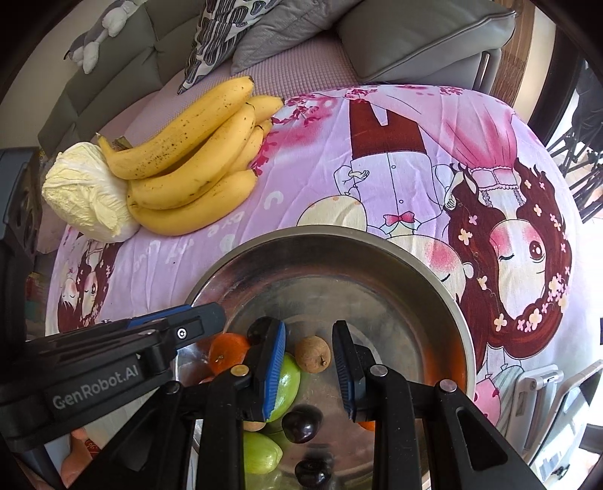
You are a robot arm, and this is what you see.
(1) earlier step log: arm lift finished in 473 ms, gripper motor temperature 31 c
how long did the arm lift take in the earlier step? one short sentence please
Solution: the arm lift took 473 ms.
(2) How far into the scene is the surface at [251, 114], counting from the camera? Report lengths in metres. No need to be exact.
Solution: 0.19 m
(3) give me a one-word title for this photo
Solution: fruit
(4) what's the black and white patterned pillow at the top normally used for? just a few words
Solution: resting or leaning on
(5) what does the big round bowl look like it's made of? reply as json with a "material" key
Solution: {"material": "metal"}
